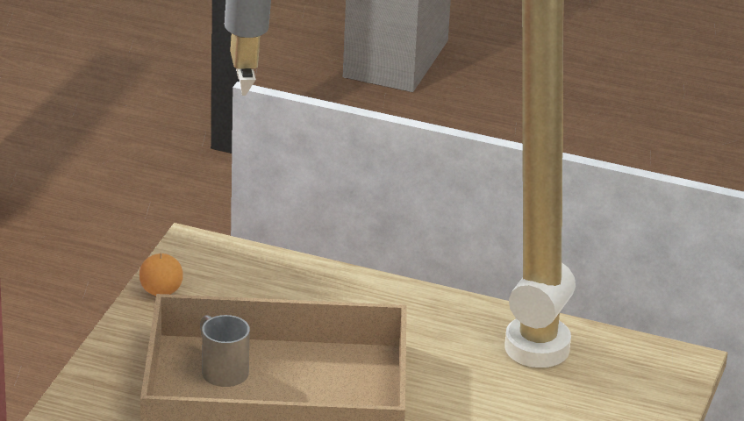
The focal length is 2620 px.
I'd like the distance from the camera to point (730, 415). Measure in cm. No need to be exact.
Answer:
444 cm
Next: point (289, 37) or point (238, 364), which is closer to the camera?
Answer:
Point (238, 364)
Report the depth value at the mug at pixel (225, 350). Measure in cm. No need to be exact.
Answer:
386 cm
Can you see whether point (313, 381) or point (269, 239) is farther from the camera?
Answer:
Point (269, 239)
Which lies at a shorter distance from the camera: point (723, 29) or point (272, 241)?
Answer:
Point (272, 241)
Please estimate how far point (269, 239) lies from the mug at pixel (225, 350). Measure in cm. No need to be exact.
Answer:
73 cm
